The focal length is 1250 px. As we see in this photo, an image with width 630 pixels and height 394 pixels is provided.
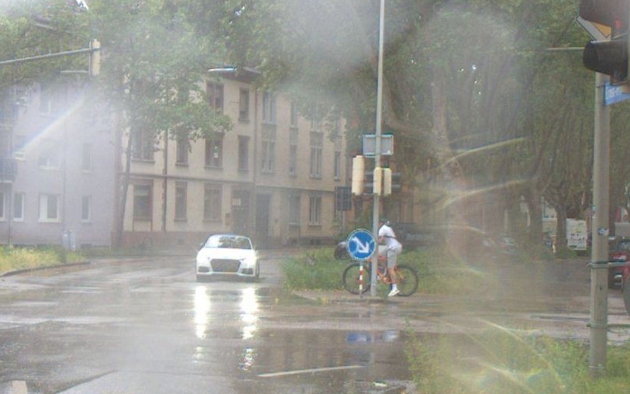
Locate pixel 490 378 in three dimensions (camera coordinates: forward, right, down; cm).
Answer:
(1103, 152, 151)

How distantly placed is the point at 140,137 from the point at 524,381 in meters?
65.8

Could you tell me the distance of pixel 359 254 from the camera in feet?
91.3

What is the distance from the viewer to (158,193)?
7616 centimetres

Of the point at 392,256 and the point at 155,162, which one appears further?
the point at 155,162

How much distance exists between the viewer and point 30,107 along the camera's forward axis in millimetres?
65269

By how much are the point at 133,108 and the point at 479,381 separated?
5440 cm

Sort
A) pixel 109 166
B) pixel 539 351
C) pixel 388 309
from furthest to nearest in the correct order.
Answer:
pixel 109 166, pixel 388 309, pixel 539 351

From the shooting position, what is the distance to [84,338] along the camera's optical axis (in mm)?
15294

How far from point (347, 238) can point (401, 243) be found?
311 centimetres

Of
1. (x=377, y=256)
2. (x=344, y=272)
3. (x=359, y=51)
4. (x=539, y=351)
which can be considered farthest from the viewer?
(x=359, y=51)

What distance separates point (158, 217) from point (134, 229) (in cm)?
261

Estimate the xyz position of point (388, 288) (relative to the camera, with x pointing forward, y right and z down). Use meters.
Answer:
(27.36, 1.58, 1.89)

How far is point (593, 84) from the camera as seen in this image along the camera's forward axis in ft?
24.4

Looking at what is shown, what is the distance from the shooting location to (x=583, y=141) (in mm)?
7485

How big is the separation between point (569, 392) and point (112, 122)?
56.4m

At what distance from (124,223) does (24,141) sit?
9.80 m

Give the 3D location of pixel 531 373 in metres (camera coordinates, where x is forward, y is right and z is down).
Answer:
(10.91, 1.85, 1.45)

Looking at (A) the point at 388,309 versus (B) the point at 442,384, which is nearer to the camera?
(B) the point at 442,384

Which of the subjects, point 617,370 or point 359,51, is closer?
point 617,370

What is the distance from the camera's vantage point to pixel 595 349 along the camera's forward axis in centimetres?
1182

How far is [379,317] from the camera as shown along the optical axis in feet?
91.1

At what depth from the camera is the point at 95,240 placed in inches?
2776
